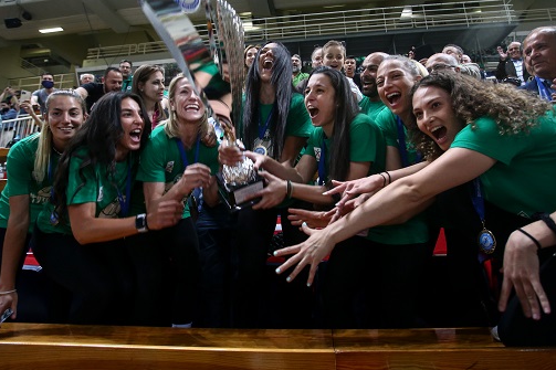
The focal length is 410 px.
Depth to the lanyard seen at (485, 233), please.
Answer: Approximately 1.38 m
Depth to the woman with curly hair seen at (481, 156), please.
Answer: Approximately 1.21 m
Depth to the spot at (512, 274), please.
Answer: Approximately 1.14 m
Depth to the spot at (216, 317), please.
Answer: Approximately 1.86 m
Depth to the spot at (163, 217), please.
Answer: Approximately 1.52 m
